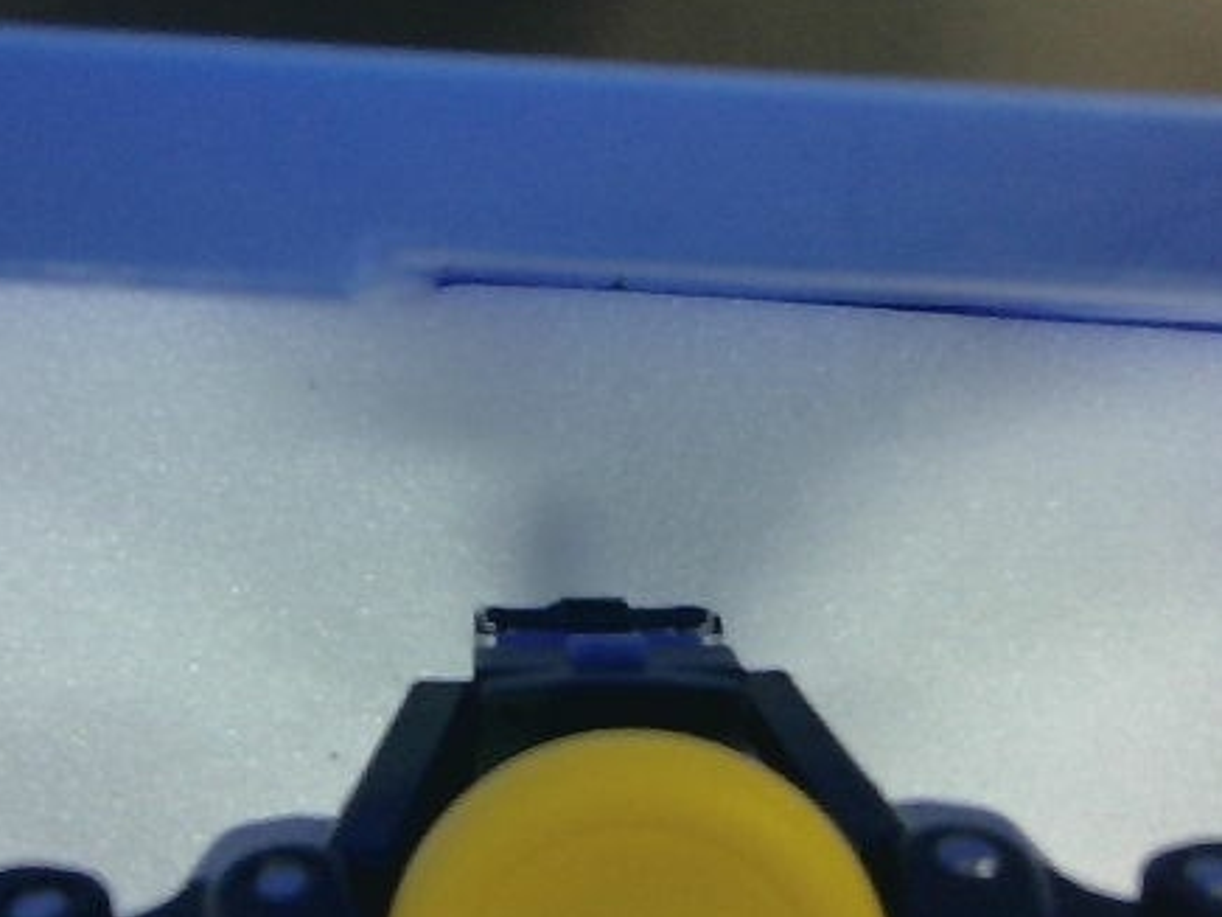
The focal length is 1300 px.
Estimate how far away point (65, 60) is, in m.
0.073
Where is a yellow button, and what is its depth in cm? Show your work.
Location: (609, 839)
Endpoints: (424, 839), (845, 839)
Size in pixels = 845 - 424 = 421 px
Actual size: about 3.5 cm
Depth = focal length * actual size / size in pixels = 1300 * 3.5 / 421 = 10.8 cm
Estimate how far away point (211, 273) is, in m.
0.074
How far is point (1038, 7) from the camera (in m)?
0.213
